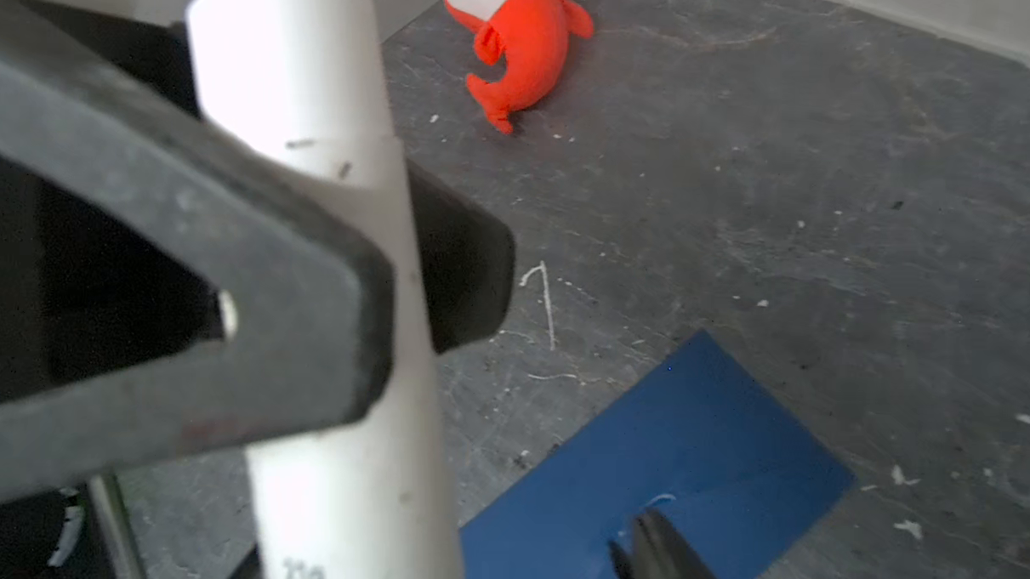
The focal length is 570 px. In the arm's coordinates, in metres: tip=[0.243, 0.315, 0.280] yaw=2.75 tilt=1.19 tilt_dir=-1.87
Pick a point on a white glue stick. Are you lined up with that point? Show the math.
White glue stick: at (353, 489)
Where the gripper would land if lowered straight down: (467, 535)
Offset right in the image ≈ -0.005 m
Offset up in the image ≈ -0.004 m
Image right, in the arm's axes = (cos(yaw), sin(yaw)) = (cos(2.75), sin(2.75)) = (-0.924, 0.382)
Image up, in the arm's axes = (-sin(yaw), cos(yaw)) = (-0.382, -0.924)
Move = offset right × image right + offset up × image up = -0.005 × (-0.924, 0.382) + (-0.004) × (-0.382, -0.924) = (0.006, 0.002) m
Goal = tip + move = (0.243, 0.315) + (0.006, 0.002) = (0.249, 0.317) m
Length of the move = √(0.006² + 0.002²) = 0.006 m
Lined up (within 0.02 m)? 0.006 < 0.02, so yes
